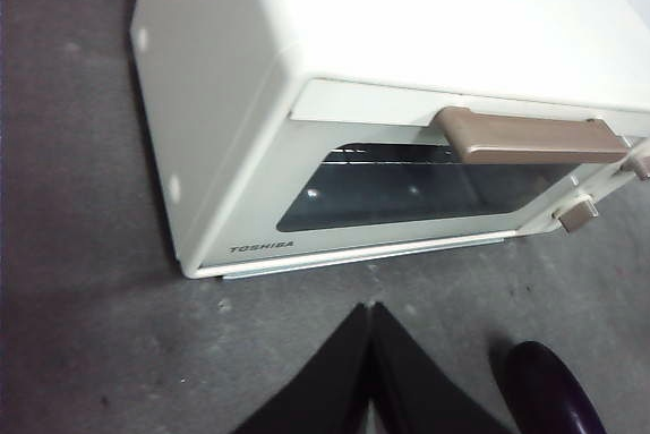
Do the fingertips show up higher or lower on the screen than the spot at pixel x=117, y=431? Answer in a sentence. The fingertips are higher in the picture.
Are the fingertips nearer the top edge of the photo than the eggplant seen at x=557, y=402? Yes.
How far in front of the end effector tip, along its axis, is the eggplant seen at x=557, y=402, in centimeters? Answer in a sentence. To be level with the eggplant seen at x=557, y=402, the gripper must still advance 18.4 cm.
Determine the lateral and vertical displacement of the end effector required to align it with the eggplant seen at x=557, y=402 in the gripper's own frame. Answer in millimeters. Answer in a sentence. The sideways and vertical offset from the gripper's axis to the eggplant seen at x=557, y=402 is 130 mm to the right and 194 mm down.
